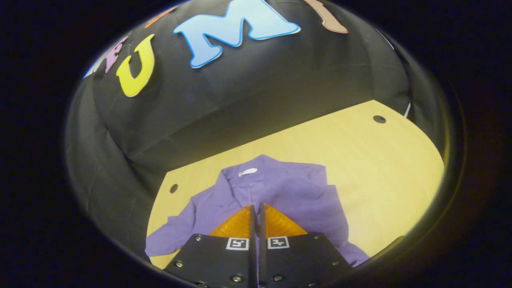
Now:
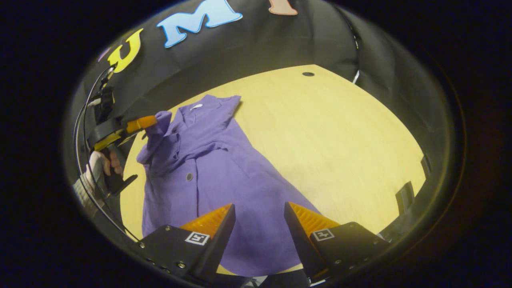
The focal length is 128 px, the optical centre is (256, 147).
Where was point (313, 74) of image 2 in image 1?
[384, 119]
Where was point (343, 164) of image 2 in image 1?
out of view
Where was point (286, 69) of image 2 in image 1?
[350, 109]
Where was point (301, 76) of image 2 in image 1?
[374, 123]
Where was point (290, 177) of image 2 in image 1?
out of view
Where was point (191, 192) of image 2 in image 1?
out of view
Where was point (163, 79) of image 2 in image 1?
[191, 118]
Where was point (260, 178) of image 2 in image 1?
out of view
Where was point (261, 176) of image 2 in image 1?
out of view
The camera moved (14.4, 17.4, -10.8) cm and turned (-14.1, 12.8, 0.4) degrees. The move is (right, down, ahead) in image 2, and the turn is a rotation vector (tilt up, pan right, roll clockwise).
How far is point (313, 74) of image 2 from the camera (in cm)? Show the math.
Match in image 1: (384, 119)
Lens distortion: too large to triangulate
Estimated depth: about 45.7 cm
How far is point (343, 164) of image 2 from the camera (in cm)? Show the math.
Match in image 1: out of view, so can't triangulate
Estimated depth: about 21.4 cm
